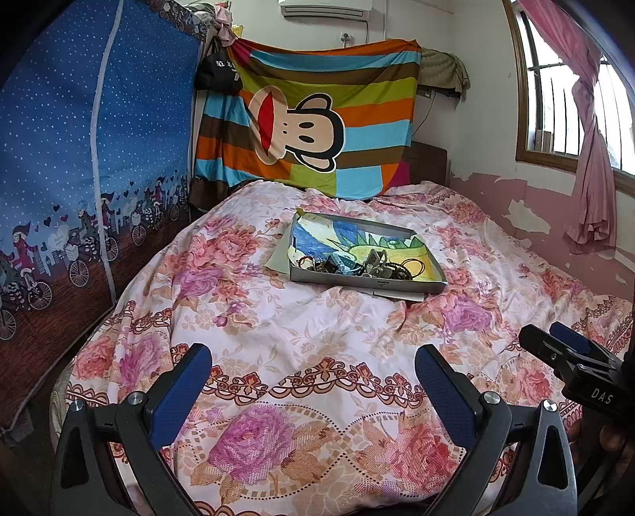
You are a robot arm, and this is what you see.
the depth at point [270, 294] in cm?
~41.8 centimeters
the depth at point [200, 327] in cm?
~31.9 centimeters
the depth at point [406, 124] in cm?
~140.9 centimeters
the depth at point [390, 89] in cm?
~139.4 centimeters
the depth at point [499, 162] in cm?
~113.5 centimeters
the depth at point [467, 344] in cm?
~34.3 centimeters
